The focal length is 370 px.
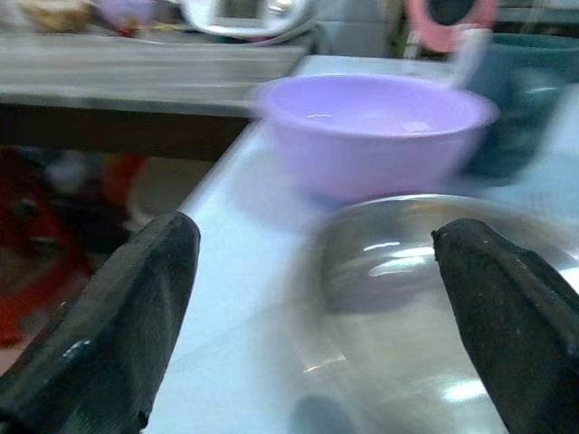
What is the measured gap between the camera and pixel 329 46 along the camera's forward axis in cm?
78.7

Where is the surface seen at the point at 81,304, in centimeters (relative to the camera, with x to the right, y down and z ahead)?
(-3.4, 1.5, 6.0)

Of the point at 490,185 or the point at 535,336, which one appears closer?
the point at 535,336

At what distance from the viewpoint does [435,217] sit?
0.198 meters

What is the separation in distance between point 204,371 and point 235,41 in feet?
2.496

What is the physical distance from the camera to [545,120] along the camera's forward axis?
24.2cm

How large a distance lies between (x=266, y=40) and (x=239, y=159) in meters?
0.539

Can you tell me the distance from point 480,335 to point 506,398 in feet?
0.040

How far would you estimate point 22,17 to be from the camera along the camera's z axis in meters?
0.819

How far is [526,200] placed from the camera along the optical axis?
254 mm

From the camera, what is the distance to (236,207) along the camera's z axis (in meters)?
0.238

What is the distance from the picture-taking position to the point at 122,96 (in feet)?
1.494

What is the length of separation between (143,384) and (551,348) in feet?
0.231

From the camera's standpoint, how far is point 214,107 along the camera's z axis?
0.433 meters

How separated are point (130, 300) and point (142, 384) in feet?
0.057

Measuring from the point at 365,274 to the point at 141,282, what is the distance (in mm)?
134

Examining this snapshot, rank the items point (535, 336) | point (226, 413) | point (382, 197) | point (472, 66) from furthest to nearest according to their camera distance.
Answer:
1. point (472, 66)
2. point (382, 197)
3. point (226, 413)
4. point (535, 336)

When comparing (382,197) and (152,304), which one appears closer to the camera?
(152,304)

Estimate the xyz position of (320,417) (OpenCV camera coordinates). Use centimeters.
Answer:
(1.2, 7.2, 12.7)

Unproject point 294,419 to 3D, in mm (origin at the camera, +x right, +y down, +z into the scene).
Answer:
(3, 73, 127)

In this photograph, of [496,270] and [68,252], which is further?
[68,252]

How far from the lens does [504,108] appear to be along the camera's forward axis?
249mm

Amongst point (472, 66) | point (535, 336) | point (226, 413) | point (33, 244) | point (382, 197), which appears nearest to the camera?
point (535, 336)
